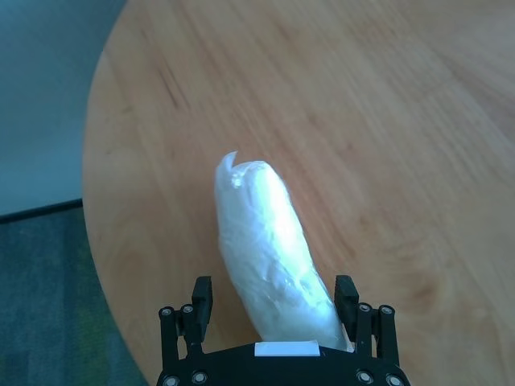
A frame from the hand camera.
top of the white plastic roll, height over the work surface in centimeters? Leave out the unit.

5.0

